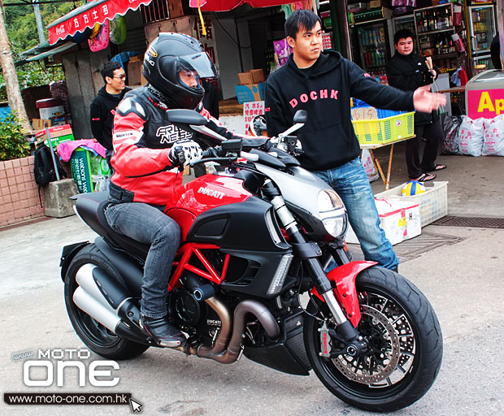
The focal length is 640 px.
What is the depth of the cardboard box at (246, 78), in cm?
1007.0
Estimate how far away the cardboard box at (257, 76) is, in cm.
1012.5
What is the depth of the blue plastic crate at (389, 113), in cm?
747.3
